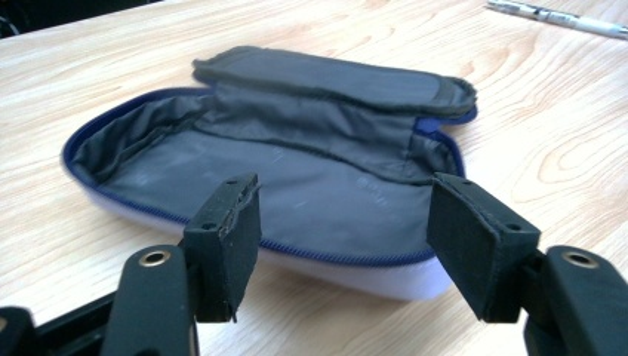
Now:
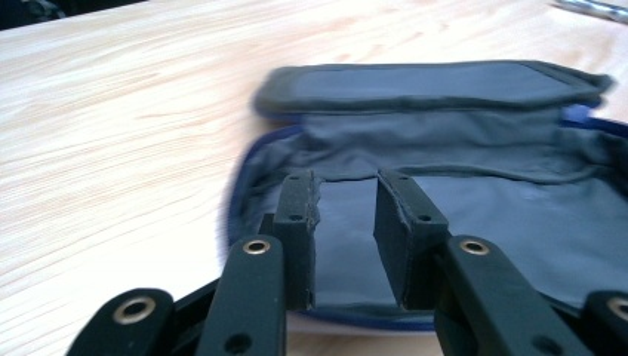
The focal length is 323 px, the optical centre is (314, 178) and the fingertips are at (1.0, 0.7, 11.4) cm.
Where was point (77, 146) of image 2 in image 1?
[45, 160]
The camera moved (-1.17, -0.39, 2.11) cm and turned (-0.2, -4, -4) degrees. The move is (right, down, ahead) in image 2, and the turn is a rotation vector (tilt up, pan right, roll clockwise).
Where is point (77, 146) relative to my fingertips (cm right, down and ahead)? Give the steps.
Same point in image 1: (45, 160)
Lens distortion: small
Corrected for the turn = (45, 160) rotated by (0.2, 4, 4) degrees = (83, 143)
Disparity in x = 83 - 77 = 6 px, too small to triangulate
Depth by eye ≈ 23.8 cm
Right of the camera = (x - centre x) * depth / focal length = (77 - 314) * 23.8 / 323 = -17.5 cm
Down from the camera = (y - centre y) * depth / focal length = (146 - 178) * 23.8 / 323 = -2.4 cm
Offset = (right, down, depth) - fingertips = (-17.5, -2.4, 23.8) - (1.0, 0.7, 11.4) = (-18.5, -3.1, 12.4) cm
Would closing now pinch that exact spot? no
